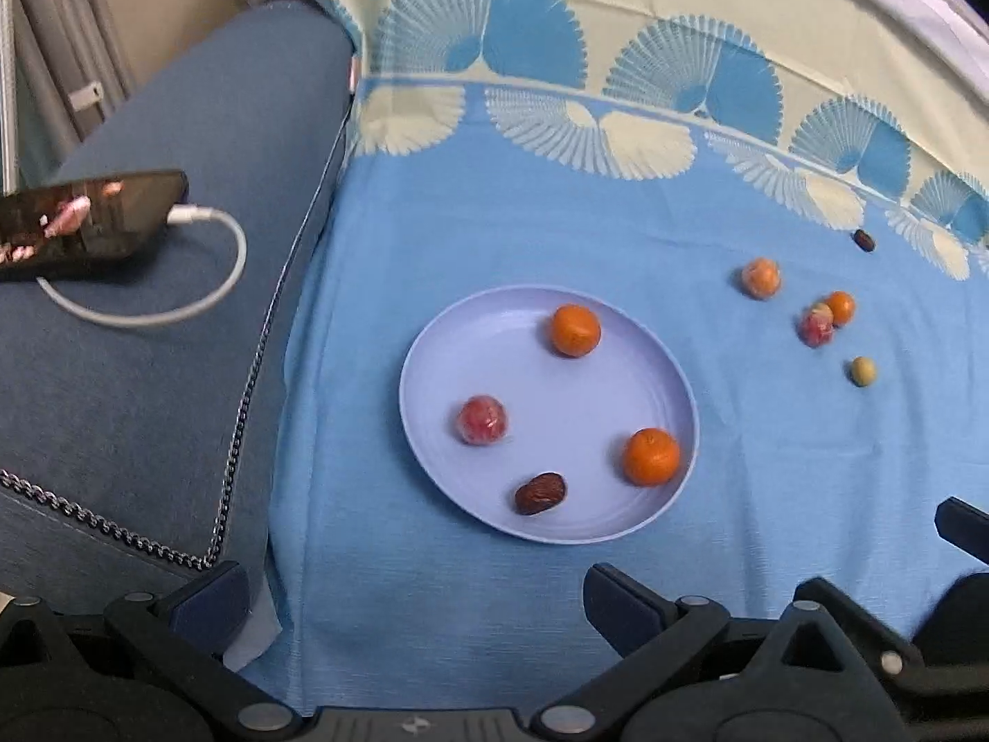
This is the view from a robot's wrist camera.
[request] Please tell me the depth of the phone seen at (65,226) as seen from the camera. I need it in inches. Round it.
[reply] around 8in
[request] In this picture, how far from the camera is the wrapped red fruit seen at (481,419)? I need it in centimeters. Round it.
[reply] around 31cm
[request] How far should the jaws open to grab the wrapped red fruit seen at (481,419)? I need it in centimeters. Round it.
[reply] around 3cm
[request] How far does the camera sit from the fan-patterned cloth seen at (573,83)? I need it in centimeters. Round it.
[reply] around 51cm
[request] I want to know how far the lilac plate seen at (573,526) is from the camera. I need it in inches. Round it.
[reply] around 12in
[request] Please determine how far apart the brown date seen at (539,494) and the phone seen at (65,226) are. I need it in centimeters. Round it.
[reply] around 30cm
